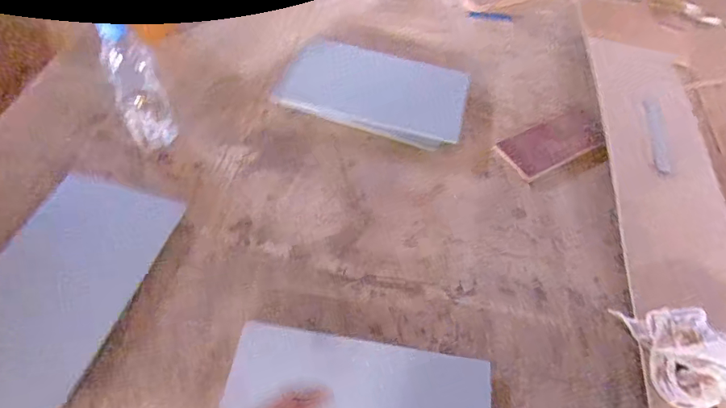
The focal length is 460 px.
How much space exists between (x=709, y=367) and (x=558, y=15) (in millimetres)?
790

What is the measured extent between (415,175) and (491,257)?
0.597ft

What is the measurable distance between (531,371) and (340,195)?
36.8 centimetres

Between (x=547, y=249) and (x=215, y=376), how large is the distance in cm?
49.9

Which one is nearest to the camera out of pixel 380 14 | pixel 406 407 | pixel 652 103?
pixel 406 407

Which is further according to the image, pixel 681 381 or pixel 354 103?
pixel 354 103

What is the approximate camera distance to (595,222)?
0.710 m

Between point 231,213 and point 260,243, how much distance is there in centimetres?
7.0

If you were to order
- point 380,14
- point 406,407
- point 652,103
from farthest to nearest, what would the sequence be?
1. point 380,14
2. point 652,103
3. point 406,407

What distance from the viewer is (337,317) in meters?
0.612

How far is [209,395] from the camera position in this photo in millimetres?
545

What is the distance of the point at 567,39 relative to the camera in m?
1.004

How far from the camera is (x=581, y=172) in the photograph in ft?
2.502

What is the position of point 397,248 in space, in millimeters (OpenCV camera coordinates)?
(51, 66, 678)

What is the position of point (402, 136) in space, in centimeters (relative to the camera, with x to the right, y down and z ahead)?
(6.8, -11.7, 79.1)

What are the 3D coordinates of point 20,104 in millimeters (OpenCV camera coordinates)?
(-583, -170, 778)

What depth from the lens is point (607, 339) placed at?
2.018 feet

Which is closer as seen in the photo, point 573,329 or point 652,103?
point 573,329

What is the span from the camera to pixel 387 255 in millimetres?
672

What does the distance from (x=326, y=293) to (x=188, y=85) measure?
48.1 cm

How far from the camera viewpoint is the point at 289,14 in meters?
1.022

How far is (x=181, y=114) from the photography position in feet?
2.585

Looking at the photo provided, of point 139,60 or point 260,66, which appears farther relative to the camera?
point 260,66
